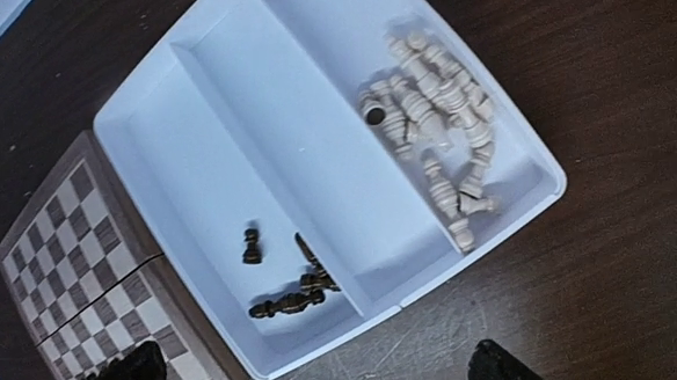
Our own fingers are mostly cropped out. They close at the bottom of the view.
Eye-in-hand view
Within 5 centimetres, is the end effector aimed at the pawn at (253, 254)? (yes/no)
No.
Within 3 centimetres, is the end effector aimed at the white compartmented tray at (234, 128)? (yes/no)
No.
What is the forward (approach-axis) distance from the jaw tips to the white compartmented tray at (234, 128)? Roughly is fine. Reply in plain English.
The white compartmented tray at (234, 128) is 23 centimetres ahead.
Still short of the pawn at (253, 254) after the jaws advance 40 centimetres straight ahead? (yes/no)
No.
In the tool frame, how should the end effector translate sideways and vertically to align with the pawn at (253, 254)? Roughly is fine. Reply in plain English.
In the gripper's own frame, pointing the fingers straight at the pawn at (253, 254) calls for a shift of 5 centimetres to the left and 10 centimetres down.
